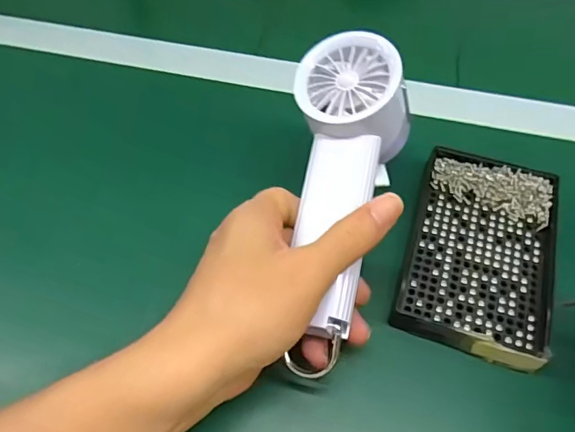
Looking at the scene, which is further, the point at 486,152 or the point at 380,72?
the point at 486,152

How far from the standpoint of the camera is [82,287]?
2.349 feet

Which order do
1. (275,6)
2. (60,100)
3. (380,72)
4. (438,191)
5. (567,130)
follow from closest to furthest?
(380,72)
(438,191)
(567,130)
(60,100)
(275,6)

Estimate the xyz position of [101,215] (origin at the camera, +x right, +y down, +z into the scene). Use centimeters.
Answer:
(-28.2, 0.0, 71.8)

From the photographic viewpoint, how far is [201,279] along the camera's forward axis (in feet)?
0.78

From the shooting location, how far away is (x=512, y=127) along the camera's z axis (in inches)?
14.89

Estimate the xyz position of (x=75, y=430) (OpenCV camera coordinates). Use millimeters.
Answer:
(-90, 91, 200)

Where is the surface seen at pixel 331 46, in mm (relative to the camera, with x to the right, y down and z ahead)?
(26, -102, 287)

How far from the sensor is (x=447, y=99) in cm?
38.8

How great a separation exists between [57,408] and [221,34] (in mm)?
1056

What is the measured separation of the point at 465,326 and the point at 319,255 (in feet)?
0.38

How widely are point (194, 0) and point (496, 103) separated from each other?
0.85m

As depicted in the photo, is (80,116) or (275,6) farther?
(275,6)

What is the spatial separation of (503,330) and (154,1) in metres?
0.93

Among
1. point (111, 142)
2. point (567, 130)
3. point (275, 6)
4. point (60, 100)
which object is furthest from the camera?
point (275, 6)

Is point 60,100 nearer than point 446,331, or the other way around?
point 446,331

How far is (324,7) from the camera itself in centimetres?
129.2

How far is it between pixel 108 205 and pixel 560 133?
596mm

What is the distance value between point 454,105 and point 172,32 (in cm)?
79.8

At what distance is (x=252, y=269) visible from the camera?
0.22 meters

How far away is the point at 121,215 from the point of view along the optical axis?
73.0 centimetres

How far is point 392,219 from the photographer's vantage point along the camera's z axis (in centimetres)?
24.7

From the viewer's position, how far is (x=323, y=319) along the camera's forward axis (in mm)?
242
